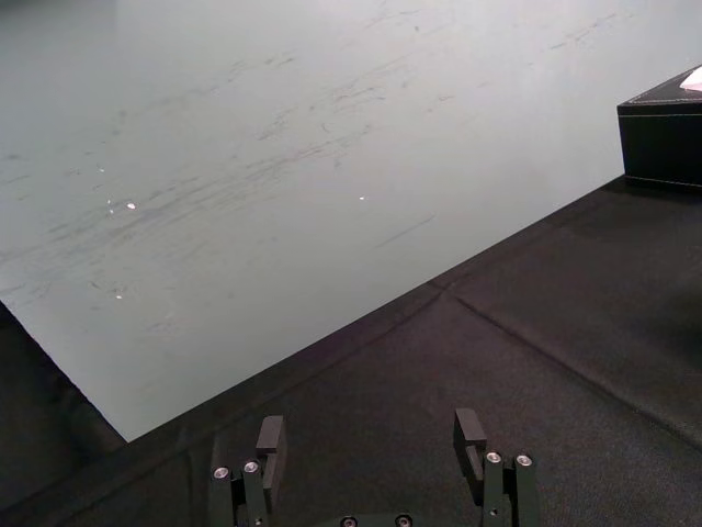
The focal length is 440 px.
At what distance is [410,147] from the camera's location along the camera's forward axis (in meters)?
0.695

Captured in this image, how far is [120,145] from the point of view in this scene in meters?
0.582

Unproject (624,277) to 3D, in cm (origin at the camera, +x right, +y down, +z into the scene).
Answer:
(25.3, 1.3, 40.5)

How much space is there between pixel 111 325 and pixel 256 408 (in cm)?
29.2

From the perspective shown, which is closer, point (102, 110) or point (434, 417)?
point (434, 417)

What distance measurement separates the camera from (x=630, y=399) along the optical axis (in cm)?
28.5

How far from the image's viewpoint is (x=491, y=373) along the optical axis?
38.7 cm

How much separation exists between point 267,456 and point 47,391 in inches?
23.72

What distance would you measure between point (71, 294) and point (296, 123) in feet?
1.326

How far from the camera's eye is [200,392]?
0.704 m

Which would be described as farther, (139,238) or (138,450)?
(139,238)

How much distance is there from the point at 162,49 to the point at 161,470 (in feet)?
1.699

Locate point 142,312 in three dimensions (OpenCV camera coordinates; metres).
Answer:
(-0.317, 0.073, 0.646)

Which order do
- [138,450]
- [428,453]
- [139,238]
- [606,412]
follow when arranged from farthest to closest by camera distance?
[139,238], [138,450], [428,453], [606,412]

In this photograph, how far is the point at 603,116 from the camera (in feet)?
2.606

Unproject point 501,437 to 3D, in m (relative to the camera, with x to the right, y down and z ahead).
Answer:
(0.108, 0.128, 0.318)

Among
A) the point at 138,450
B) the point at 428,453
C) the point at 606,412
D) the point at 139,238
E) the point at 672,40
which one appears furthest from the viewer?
the point at 672,40

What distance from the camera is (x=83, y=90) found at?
22.01 inches

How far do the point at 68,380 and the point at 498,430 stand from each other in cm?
60.6

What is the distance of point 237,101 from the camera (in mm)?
604

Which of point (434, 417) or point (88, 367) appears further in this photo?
point (88, 367)

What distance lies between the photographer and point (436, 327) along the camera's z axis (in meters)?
0.494

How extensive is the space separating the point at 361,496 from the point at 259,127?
0.493m
